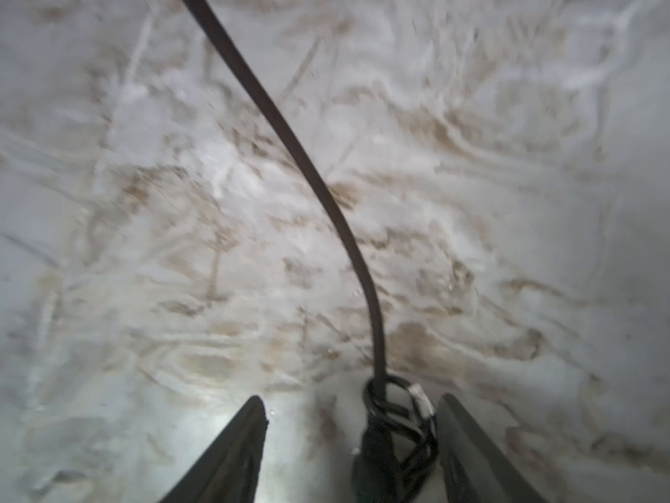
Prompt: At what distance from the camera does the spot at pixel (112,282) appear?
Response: Around 16.1 cm.

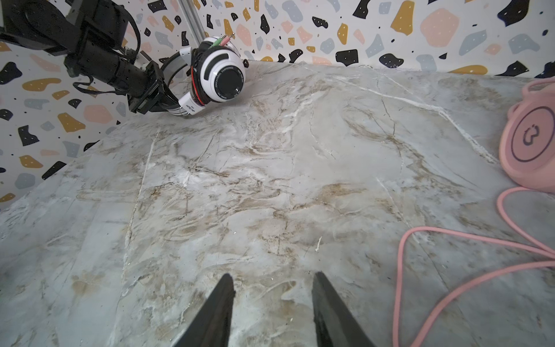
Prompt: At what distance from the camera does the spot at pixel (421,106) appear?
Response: Around 32.8 cm.

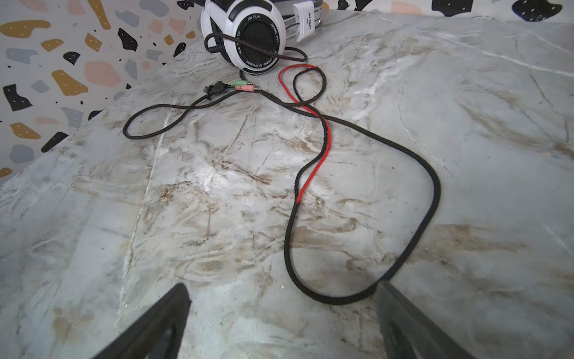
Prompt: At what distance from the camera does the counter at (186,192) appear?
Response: Around 25.1 cm.

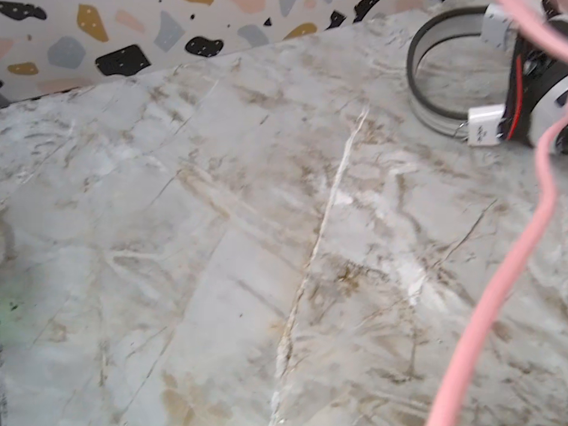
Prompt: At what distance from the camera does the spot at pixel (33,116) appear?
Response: Around 48.8 cm.

